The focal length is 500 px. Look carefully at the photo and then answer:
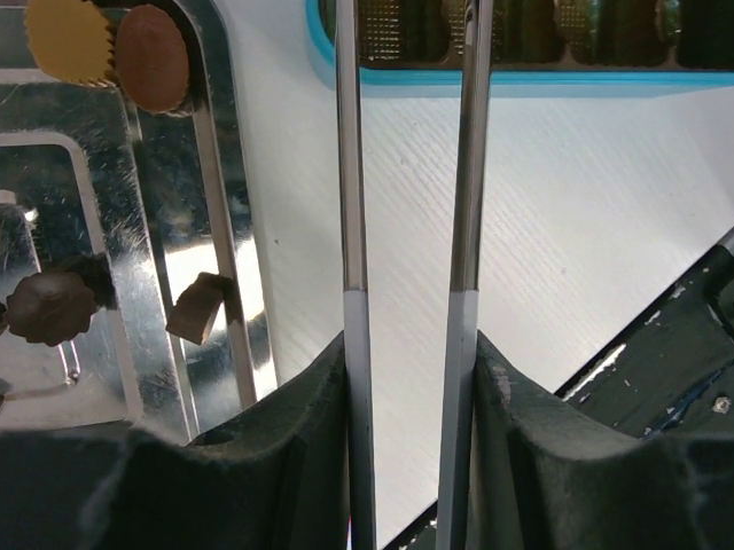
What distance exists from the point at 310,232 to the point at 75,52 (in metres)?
0.11

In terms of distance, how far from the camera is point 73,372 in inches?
9.11

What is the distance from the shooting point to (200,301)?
0.21 metres

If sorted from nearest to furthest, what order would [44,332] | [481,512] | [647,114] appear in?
[481,512] → [44,332] → [647,114]

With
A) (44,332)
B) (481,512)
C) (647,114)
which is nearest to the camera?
(481,512)

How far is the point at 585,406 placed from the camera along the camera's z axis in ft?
0.88

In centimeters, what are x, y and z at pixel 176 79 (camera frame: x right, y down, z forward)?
(-7.0, -7.3, 19.2)

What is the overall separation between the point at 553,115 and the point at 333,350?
0.17m

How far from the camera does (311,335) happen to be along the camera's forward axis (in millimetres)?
240

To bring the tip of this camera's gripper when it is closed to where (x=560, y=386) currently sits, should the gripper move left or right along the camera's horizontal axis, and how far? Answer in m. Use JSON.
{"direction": "right", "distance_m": 0.093}

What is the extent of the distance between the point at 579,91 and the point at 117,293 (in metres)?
0.23

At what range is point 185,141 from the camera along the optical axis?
0.21m

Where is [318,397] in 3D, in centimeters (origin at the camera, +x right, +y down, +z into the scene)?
(-0.9, 2.3, 9.5)

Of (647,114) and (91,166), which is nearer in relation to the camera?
(91,166)

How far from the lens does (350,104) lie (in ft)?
0.36

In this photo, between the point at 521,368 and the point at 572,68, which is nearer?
the point at 572,68

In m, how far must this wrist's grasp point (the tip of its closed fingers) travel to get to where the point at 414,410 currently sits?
0.12

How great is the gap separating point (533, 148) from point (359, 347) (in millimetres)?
161

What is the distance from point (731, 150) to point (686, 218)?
42 millimetres

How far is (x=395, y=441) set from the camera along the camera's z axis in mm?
260

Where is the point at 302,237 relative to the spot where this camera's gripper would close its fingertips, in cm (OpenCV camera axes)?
(-4.2, -3.6, 7.9)

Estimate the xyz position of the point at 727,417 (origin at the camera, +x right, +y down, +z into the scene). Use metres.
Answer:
(0.218, 0.087, 0.276)

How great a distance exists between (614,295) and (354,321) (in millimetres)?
196

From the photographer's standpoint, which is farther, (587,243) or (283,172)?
(587,243)

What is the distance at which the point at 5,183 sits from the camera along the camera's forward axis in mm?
209

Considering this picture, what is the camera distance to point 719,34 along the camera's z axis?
200 mm

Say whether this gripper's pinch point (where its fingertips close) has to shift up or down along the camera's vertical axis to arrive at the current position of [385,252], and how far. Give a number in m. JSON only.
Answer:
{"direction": "up", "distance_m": 0.030}
